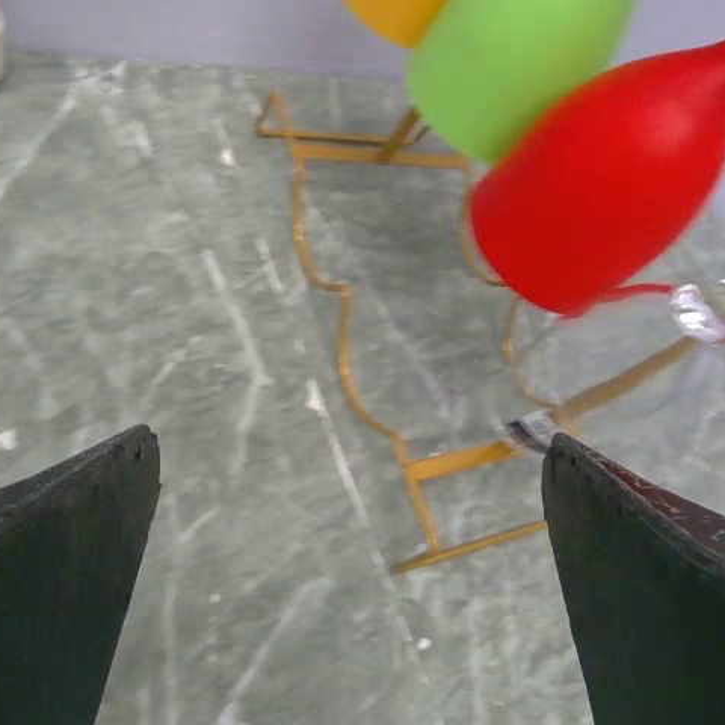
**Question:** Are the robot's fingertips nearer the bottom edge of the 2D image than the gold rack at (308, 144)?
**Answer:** Yes.

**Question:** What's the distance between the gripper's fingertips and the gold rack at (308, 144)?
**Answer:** Around 42.6 cm, I'd say.

